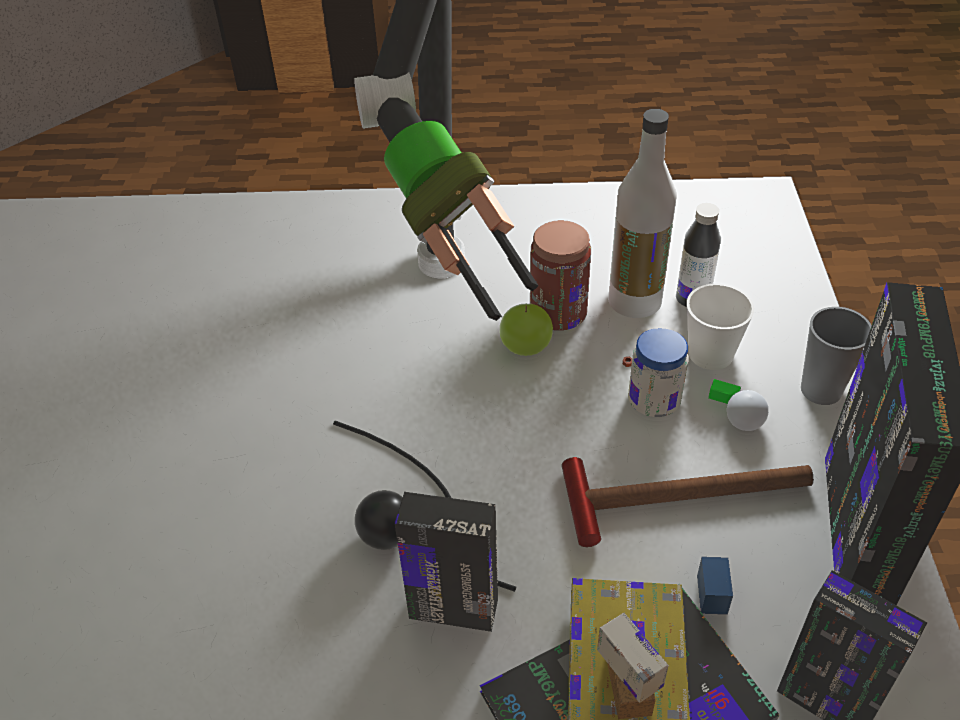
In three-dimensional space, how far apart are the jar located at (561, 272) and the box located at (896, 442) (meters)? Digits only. 0.51
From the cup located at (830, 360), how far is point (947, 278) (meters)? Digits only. 1.49
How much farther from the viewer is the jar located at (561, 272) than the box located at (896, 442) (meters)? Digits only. 0.38
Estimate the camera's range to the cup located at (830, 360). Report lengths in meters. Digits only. 1.23
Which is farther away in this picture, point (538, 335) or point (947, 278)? point (947, 278)
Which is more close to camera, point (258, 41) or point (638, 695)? point (638, 695)
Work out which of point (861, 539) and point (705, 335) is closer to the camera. point (861, 539)
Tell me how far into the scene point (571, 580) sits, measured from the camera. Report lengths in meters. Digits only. 1.13
